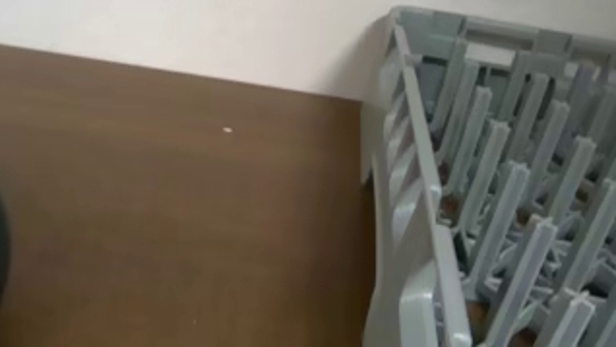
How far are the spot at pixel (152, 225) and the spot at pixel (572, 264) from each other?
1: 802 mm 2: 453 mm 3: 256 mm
3
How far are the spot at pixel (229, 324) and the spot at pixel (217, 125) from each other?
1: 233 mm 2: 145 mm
1
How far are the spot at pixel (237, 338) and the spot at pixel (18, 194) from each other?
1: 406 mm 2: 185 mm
2
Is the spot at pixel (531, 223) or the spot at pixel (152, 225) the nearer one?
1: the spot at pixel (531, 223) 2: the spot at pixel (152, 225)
1
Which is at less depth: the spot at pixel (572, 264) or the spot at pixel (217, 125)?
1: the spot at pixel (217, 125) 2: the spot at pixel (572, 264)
2
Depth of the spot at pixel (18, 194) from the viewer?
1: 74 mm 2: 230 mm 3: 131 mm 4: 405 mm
4
